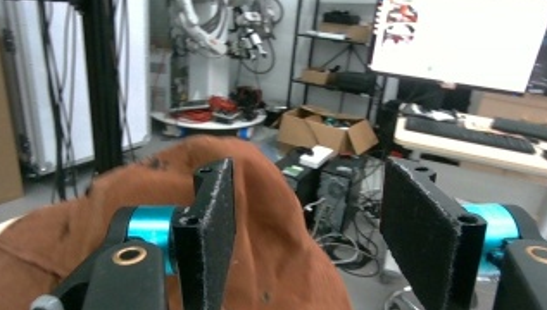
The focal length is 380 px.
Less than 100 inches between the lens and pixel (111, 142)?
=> Yes.
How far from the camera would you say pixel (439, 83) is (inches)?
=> Maybe 60.4 inches.
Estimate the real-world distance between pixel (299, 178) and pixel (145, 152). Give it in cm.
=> It comes to 130.8 centimetres.
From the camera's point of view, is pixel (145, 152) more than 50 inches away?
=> Yes.
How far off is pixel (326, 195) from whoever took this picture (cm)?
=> 176.6 centimetres, roughly.
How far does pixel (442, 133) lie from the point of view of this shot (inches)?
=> Roughly 53.8 inches.
